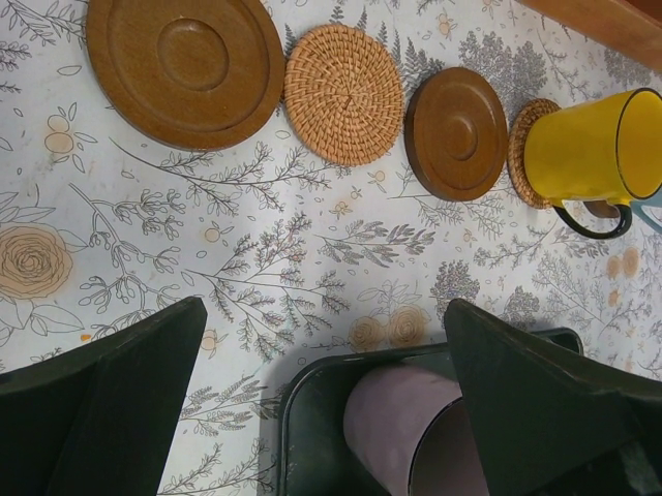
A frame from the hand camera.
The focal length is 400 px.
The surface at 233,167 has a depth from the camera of 25.6 cm.
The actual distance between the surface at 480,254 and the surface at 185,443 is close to 28.3 cm.
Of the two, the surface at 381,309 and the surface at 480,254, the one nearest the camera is the surface at 381,309.
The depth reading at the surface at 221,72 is 24.2 cm.
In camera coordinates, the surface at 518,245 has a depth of 39.5 cm.
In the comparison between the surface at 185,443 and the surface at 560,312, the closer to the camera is the surface at 185,443.
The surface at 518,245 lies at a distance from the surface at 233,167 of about 28.6 cm.
